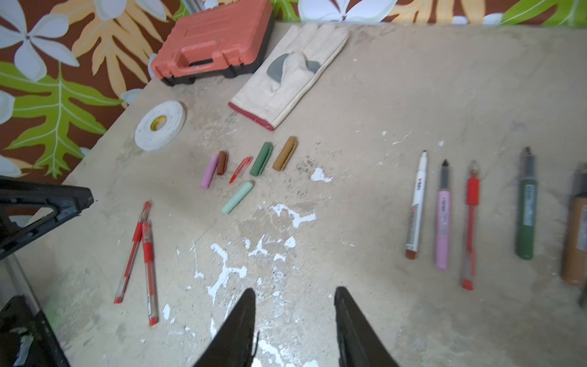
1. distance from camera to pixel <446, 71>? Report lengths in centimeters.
Roughly 31.5 centimeters from the viewpoint.
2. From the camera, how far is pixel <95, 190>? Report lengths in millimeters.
Looks like 429 millimeters.
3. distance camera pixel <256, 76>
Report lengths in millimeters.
420 millimeters, roughly.
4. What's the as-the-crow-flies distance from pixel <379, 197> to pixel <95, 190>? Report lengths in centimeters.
Best guess: 54.8 centimeters.
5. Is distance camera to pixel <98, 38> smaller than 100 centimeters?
yes
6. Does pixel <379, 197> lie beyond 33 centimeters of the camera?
no
